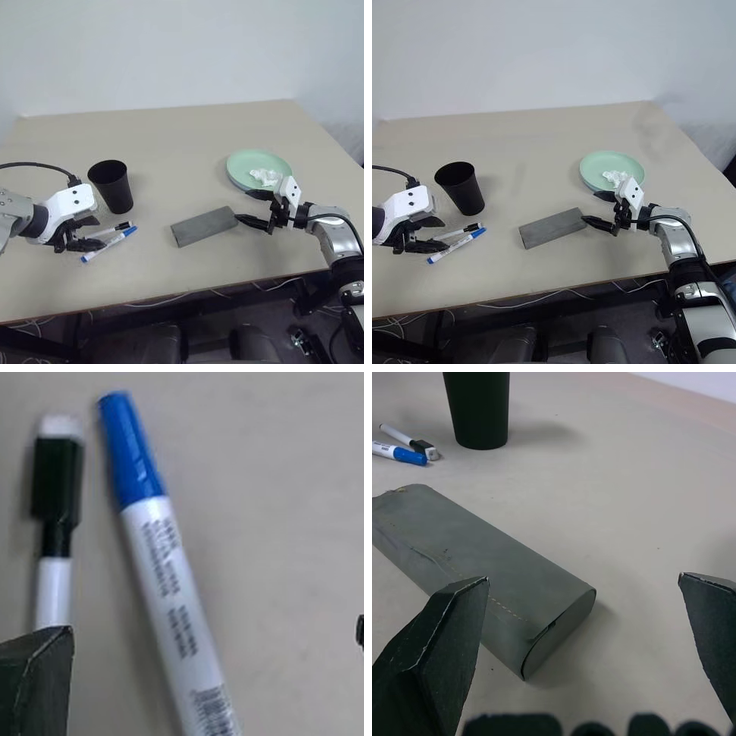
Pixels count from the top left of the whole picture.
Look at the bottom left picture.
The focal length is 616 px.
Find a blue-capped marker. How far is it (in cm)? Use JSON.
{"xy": [176, 614], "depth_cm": 16.5}
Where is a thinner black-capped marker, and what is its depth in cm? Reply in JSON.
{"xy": [55, 518], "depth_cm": 16.9}
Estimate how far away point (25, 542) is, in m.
0.178
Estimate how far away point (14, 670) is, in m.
0.078
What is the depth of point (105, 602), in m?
0.174
